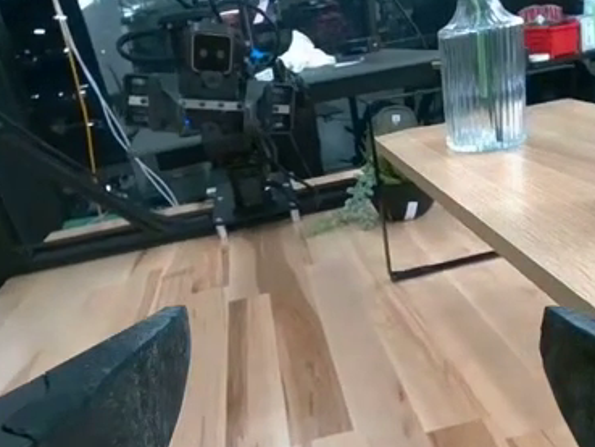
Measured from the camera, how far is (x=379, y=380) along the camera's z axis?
1.281 ft

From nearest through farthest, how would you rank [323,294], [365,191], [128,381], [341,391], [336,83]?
1. [128,381]
2. [341,391]
3. [323,294]
4. [365,191]
5. [336,83]

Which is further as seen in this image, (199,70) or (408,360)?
(199,70)

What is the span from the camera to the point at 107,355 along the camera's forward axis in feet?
0.27

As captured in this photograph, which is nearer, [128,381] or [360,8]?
[128,381]

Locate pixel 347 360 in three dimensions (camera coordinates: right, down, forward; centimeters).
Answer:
(4.1, 11.2, 42.0)

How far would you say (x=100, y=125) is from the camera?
3.60m

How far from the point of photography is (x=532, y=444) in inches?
11.96

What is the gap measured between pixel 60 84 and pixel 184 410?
3.66m

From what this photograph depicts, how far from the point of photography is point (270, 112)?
23.29 inches

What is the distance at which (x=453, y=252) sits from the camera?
56.6cm

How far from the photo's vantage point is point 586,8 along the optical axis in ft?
7.54

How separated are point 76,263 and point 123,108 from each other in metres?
0.28

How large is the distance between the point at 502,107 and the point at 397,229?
300mm

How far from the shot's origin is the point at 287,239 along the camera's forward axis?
69.7cm

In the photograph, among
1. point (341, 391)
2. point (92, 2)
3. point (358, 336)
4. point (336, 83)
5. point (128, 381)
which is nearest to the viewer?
point (128, 381)

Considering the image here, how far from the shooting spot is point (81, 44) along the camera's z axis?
352.5 cm

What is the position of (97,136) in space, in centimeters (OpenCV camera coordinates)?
(-135.3, -58.9, 361.6)

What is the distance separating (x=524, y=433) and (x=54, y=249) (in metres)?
0.70

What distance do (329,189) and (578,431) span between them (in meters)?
0.72

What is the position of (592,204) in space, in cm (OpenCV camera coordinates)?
(14.9, -1.0, 25.5)

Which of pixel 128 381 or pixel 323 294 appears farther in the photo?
pixel 323 294

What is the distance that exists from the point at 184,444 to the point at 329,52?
4.411 ft
